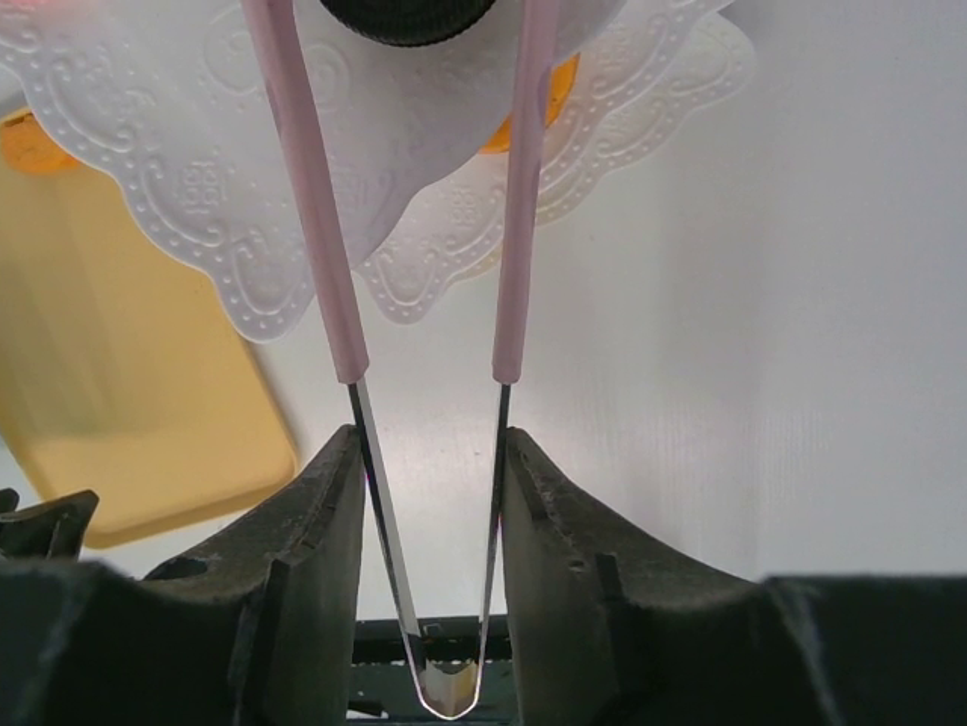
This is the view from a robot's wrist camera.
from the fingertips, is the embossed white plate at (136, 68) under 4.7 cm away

Nope

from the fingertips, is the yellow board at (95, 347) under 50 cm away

Yep

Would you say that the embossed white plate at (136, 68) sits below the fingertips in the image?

Nope

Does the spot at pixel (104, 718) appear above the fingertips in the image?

Nope

